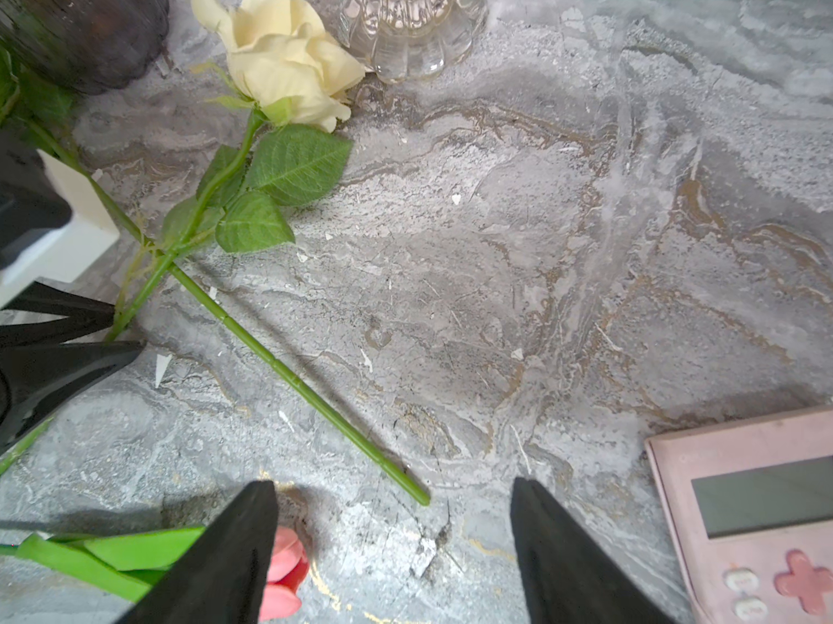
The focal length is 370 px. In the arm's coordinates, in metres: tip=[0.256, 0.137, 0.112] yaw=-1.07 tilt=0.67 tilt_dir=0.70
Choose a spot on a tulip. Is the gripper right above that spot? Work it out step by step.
Tulip: pixel (283, 569)
Going straight down, the gripper lands at: (428, 431)
Gap right in the picture ≈ -0.063 m
Gap up in the picture ≈ -0.053 m
Picture right, in the arm's axes = (cos(yaw), sin(yaw)) = (cos(-1.07), sin(-1.07)) = (0.480, -0.877)
Picture up, in the arm's axes = (-sin(yaw), cos(yaw)) = (0.877, 0.480)
Move = gap right × picture right + gap up × picture up = -0.063 × (0.480, -0.877) + (-0.053) × (0.877, 0.480) = (-0.077, 0.030) m
Target = tip + move = (0.256, 0.137) + (-0.077, 0.030) = (0.179, 0.167) m
Distance to move = √((-0.077)² + 0.030²) = 0.083 m
Lined up (within 0.02 m)? 0.083 ≥ 0.02, so no
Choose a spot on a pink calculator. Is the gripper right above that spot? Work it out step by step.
Pink calculator: pixel (782, 512)
Going straight down, the gripper lands at: (428, 431)
Gap right in the picture ≈ 0.150 m
Gap up in the picture ≈ -0.023 m
Picture right, in the arm's axes = (cos(yaw), sin(yaw)) = (cos(-1.07), sin(-1.07)) = (0.480, -0.877)
Picture up, in the arm's axes = (-sin(yaw), cos(yaw)) = (0.877, 0.480)
Move = gap right × picture right + gap up × picture up = 0.150 × (0.480, -0.877) + (-0.023) × (0.877, 0.480) = (0.052, -0.143) m
Target = tip + move = (0.256, 0.137) + (0.052, -0.143) = (0.308, -0.006) m
Distance to move = √(0.052² + (-0.143)²) = 0.152 m
Lined up (within 0.02 m)? 0.152 ≥ 0.02, so no
